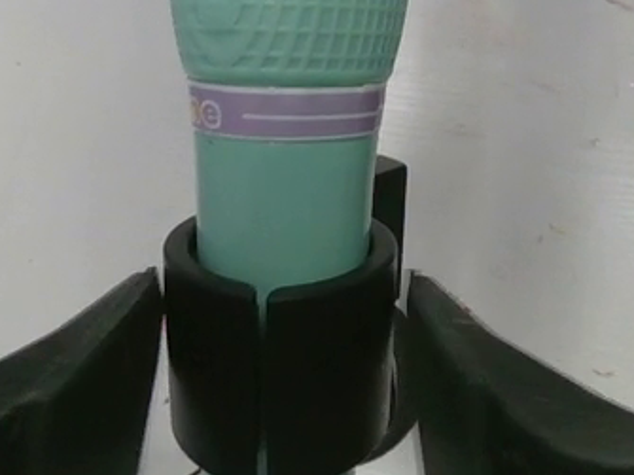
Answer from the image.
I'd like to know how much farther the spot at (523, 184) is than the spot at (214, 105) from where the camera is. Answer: The spot at (523, 184) is more remote from the camera than the spot at (214, 105) by 34.7 cm.
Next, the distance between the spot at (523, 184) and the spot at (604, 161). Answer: The Euclidean distance from the spot at (523, 184) to the spot at (604, 161) measures 5.3 cm.
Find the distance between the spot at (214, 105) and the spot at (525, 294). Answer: The straight-line distance between the spot at (214, 105) and the spot at (525, 294) is 37.1 cm.
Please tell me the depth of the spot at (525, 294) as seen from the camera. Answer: In this image, the depth of the spot at (525, 294) is roughly 46.1 cm.
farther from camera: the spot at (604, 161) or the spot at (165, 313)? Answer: Looking at the spot at (604, 161) and the spot at (165, 313), the one further back is the spot at (604, 161).
